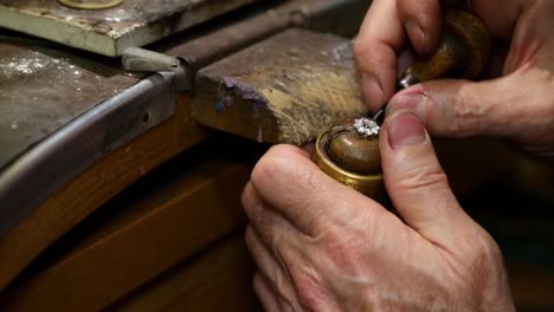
How broad is the rusty metal bracket?
Answer: 1.1 centimeters.
